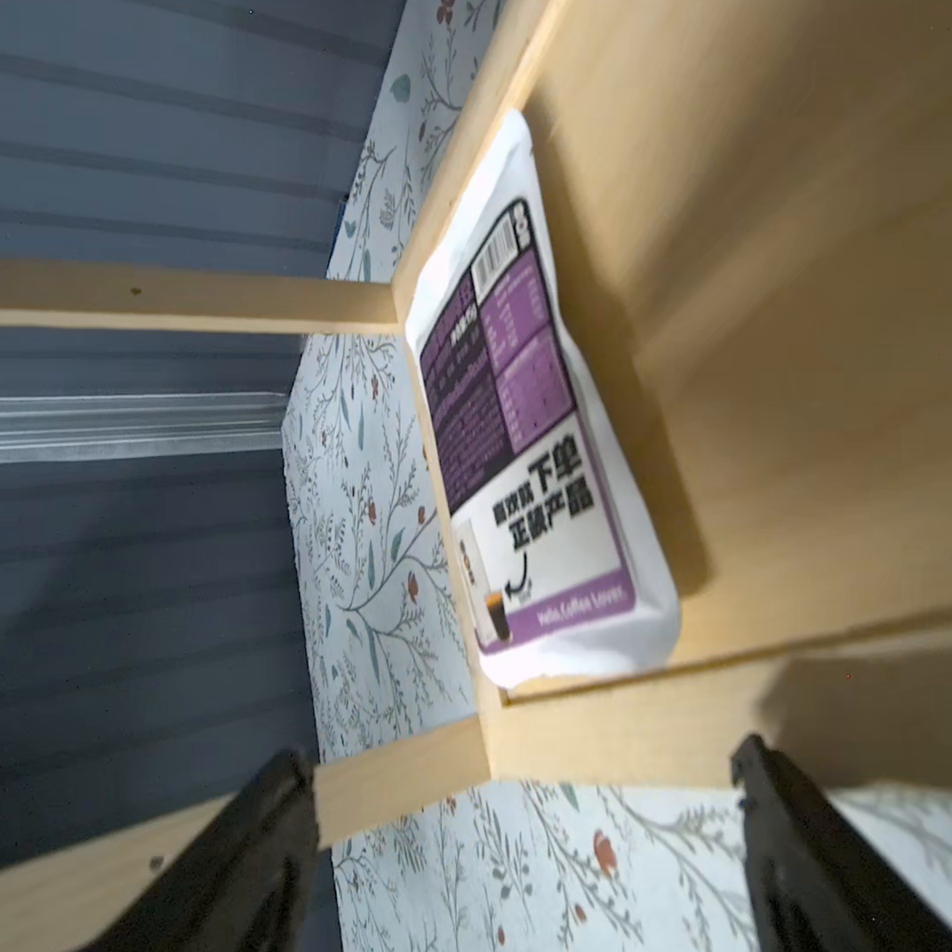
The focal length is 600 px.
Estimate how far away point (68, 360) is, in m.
0.539
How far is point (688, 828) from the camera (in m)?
0.151
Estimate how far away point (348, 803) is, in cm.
17.7
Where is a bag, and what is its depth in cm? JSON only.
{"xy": [569, 578], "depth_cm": 13.6}
